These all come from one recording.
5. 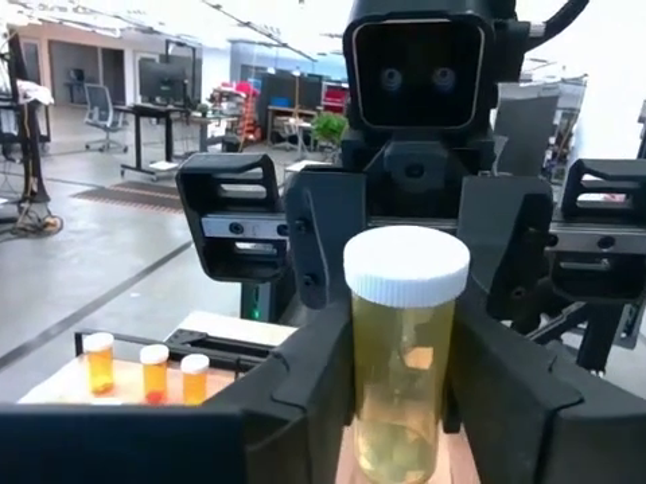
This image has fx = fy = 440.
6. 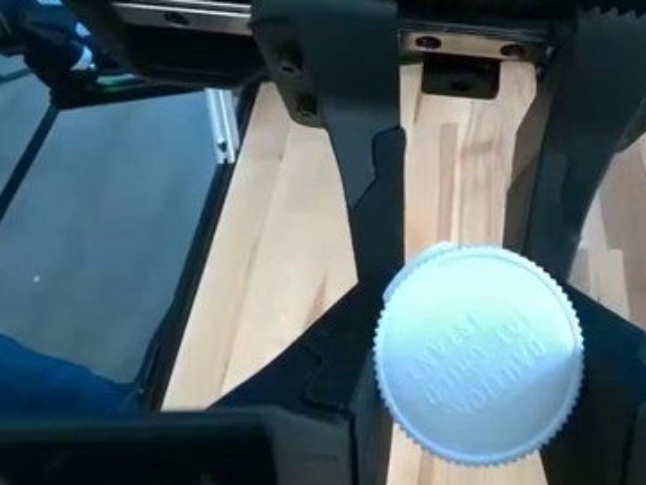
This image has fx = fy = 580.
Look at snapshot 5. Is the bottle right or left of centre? left
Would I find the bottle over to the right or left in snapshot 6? right
